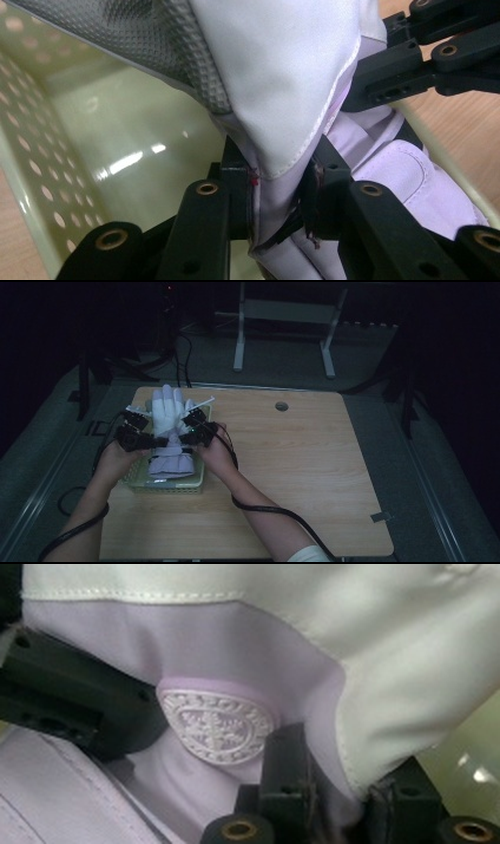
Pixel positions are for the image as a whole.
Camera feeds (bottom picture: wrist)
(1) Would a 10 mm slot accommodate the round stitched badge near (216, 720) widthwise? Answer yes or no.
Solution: No
